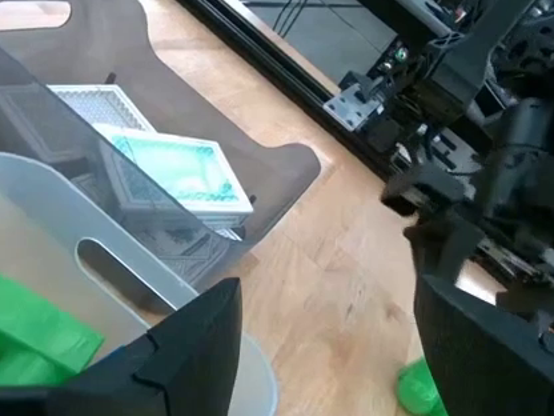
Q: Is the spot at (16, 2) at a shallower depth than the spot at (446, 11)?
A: Yes.
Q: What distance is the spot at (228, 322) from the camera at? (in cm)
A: The image puts the spot at (228, 322) at a depth of 8.8 centimetres.
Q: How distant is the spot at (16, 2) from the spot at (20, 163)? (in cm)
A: Straight-line distance, the spot at (20, 163) to the spot at (16, 2): 14.6 centimetres.
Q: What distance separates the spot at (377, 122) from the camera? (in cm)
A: In this image, the depth of the spot at (377, 122) is roughly 54.9 centimetres.
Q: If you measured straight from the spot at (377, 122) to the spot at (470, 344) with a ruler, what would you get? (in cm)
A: The real-world distance between the spot at (377, 122) and the spot at (470, 344) is approximately 49.9 centimetres.
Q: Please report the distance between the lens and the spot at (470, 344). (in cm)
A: The scene depth at the spot at (470, 344) is 7.8 centimetres.
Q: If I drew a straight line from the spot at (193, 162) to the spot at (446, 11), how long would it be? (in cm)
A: Straight-line distance, the spot at (193, 162) to the spot at (446, 11): 89.2 centimetres.
